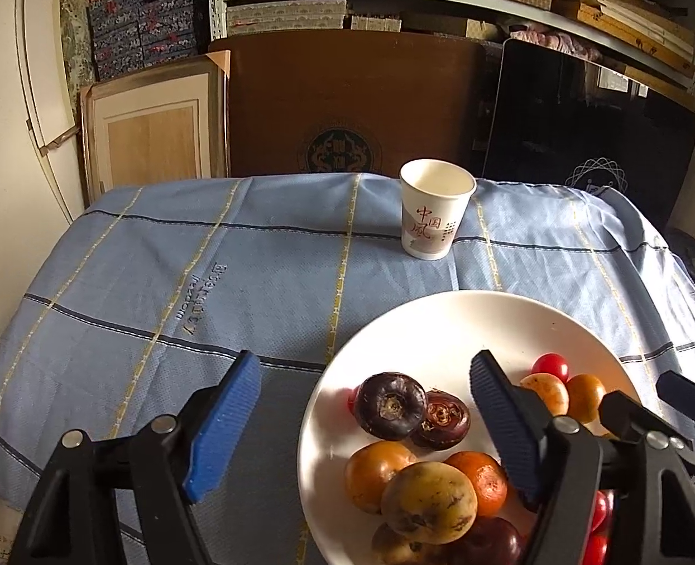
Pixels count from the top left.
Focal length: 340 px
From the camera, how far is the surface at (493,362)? Estimated at 10.3 centimeters.
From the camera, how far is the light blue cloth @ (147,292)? Estimated at 30.6 centimeters.
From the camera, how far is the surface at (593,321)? Estimated at 28.6 centimeters.
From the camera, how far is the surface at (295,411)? Estimated at 23.3 centimeters.
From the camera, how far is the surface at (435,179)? Estimated at 32.7 centimeters.
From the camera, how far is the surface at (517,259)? Estimated at 34.8 centimeters.
